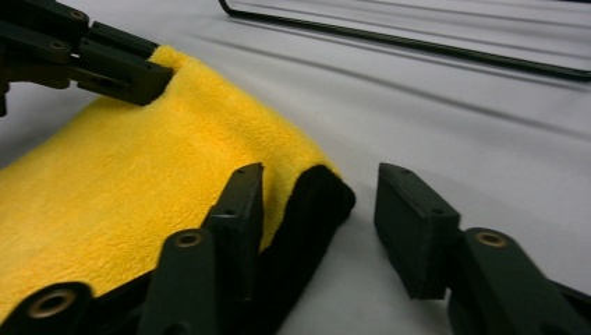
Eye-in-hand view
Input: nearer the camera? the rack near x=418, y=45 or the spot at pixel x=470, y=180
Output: The spot at pixel x=470, y=180 is closest.
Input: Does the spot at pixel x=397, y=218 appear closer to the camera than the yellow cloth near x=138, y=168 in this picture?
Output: yes
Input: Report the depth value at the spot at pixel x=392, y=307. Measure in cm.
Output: 9.7 cm.
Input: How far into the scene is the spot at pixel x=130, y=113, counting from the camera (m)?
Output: That's 0.161 m.
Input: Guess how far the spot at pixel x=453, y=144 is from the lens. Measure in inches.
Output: About 4.7 in.
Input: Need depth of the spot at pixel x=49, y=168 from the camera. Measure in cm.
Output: It's about 14.9 cm away.
